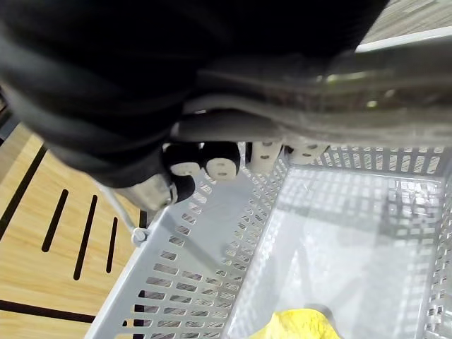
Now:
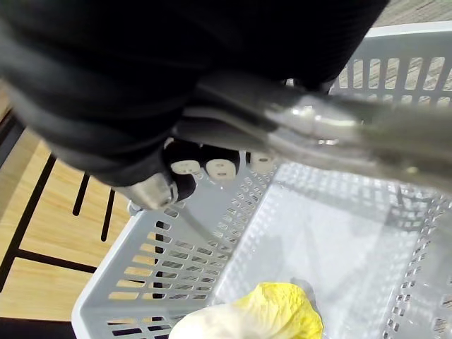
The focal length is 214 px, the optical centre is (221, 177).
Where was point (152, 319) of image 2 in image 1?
out of view
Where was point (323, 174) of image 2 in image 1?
[323, 199]
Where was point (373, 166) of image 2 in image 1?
moved
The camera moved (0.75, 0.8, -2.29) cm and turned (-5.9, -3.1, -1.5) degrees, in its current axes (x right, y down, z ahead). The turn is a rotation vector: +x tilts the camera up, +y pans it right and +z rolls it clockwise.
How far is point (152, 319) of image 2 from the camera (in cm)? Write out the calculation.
In image 1: out of view, so can't triangulate
Estimated depth ≈ 23.6 cm
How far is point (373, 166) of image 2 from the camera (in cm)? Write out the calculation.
In image 1: it moved, so can't triangulate
Estimated depth ≈ 6.8 cm
